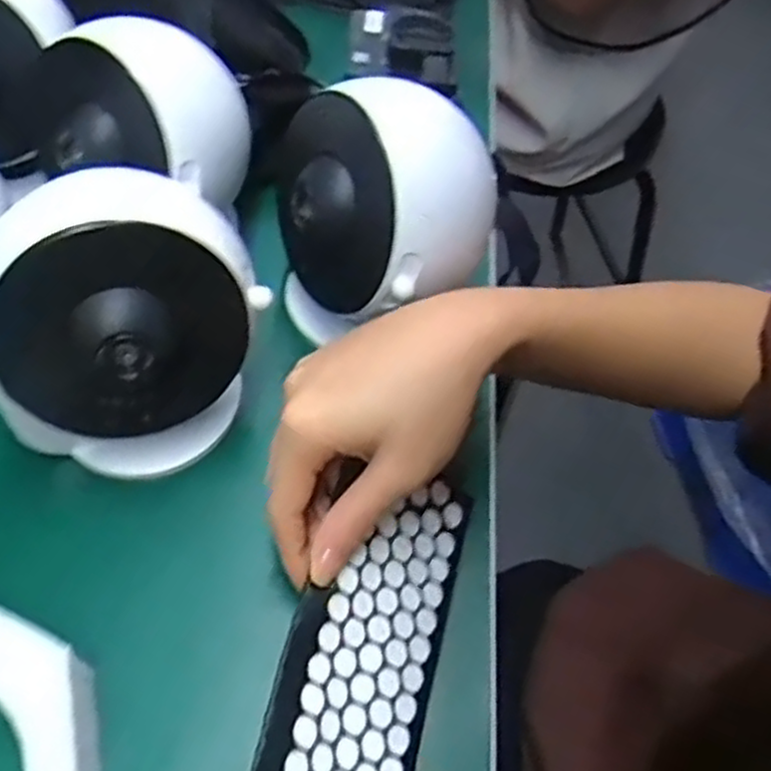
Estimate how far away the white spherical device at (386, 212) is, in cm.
33.6
